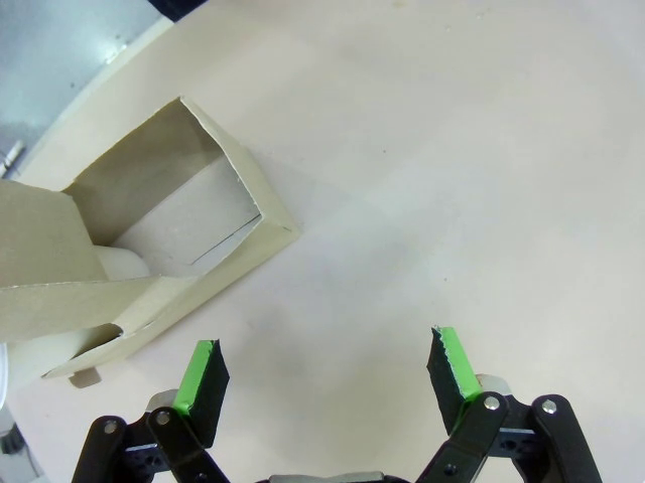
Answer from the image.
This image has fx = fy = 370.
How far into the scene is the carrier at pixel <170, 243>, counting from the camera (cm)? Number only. 26.0
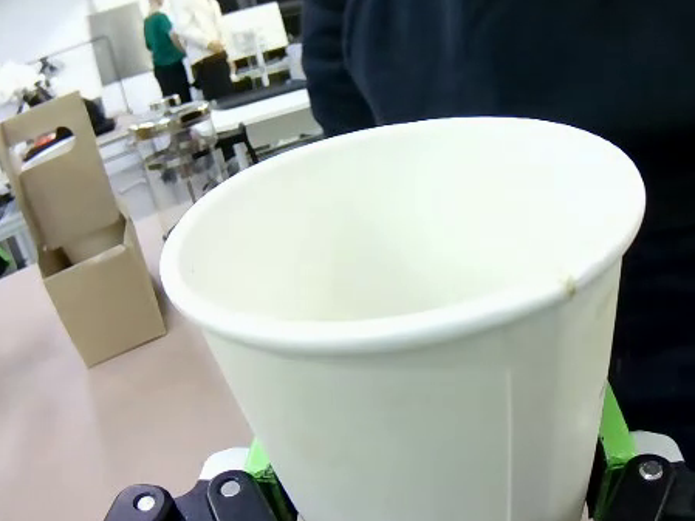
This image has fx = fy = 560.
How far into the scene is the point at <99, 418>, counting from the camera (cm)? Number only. 38.9
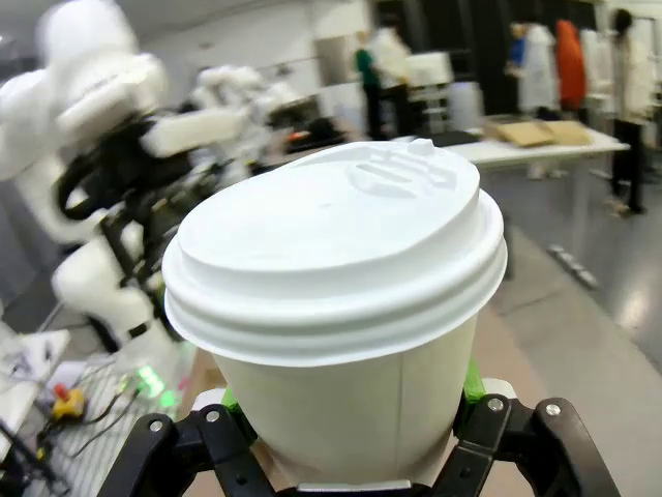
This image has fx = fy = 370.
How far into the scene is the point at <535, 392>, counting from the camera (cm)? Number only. 48.2
